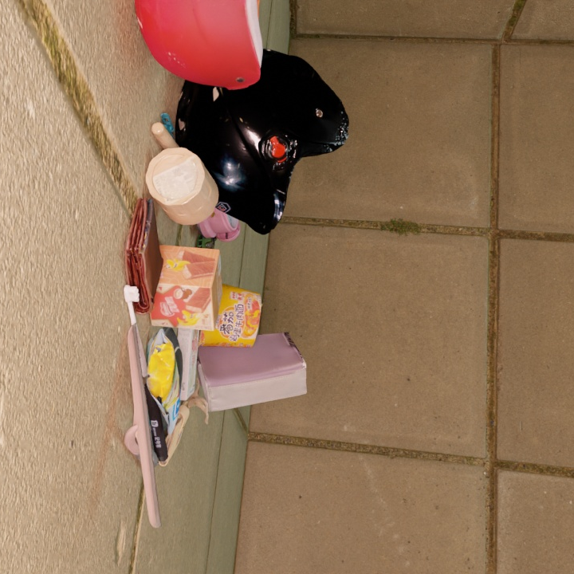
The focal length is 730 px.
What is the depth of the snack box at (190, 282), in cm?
104.0
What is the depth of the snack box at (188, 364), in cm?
131.2
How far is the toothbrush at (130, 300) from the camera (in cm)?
95.5
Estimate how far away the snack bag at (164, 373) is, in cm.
100.1
